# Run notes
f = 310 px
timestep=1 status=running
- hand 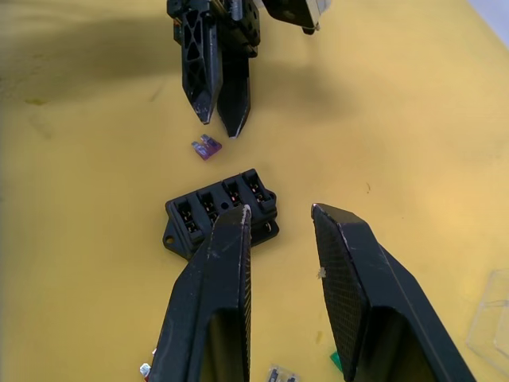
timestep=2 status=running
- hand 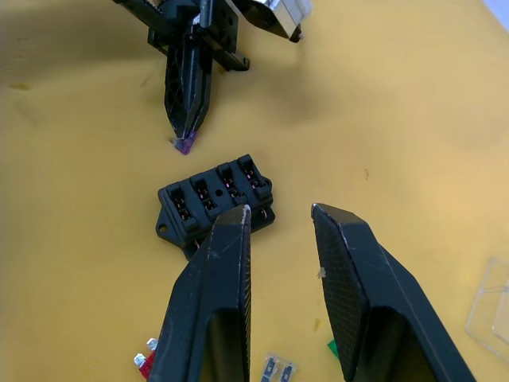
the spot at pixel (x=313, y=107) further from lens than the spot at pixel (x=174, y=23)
Yes

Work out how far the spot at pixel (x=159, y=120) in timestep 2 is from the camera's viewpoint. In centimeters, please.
About 23.5 cm

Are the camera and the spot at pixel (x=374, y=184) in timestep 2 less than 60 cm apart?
Yes

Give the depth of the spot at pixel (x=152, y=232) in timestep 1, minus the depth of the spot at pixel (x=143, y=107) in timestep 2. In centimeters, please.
-3.2 cm

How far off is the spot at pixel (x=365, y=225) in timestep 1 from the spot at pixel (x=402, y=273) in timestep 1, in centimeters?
About 1.5 cm

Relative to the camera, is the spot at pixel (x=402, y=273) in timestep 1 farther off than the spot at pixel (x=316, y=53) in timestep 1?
No

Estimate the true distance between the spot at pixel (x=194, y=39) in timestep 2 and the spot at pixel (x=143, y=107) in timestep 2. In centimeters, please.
About 6.3 cm

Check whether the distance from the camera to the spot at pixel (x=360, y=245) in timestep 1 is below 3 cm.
No

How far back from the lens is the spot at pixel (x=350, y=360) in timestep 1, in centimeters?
About 6.8 cm

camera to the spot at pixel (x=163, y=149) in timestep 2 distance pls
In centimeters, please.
About 22.5 cm

